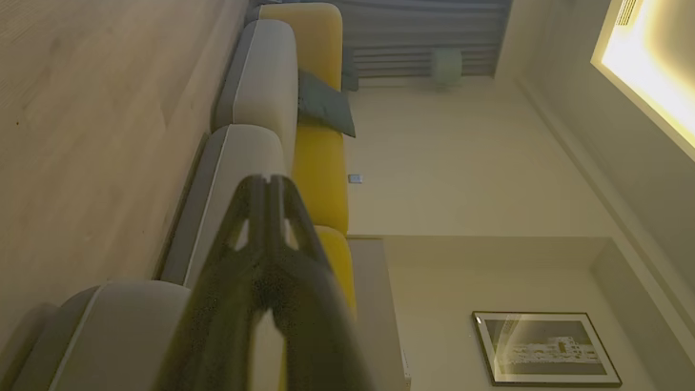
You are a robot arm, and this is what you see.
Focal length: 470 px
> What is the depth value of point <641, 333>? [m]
approximately 2.821m
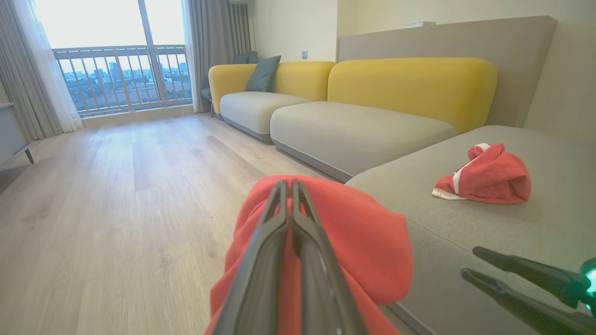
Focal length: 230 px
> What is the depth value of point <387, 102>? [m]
approximately 1.599m
